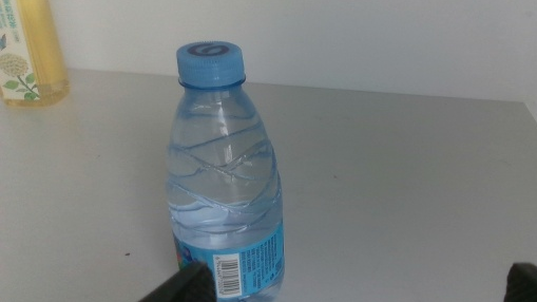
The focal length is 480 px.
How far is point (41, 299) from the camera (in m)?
0.31
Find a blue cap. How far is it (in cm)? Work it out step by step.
Position in the image: (209, 59)
Opposite edges: (178, 67), (241, 61)
Size in pixels = √((241 - 178)² + (67 - 61)²) = 63 px
Physical size ≈ 2.9 cm
Distance from the camera = focal length × physical size / size in pixels = 480 × 2.9 / 63 = 22.1 cm
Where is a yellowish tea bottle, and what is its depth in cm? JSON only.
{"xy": [34, 75], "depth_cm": 53.2}
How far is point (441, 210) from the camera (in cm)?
41.8
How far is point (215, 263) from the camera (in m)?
0.26
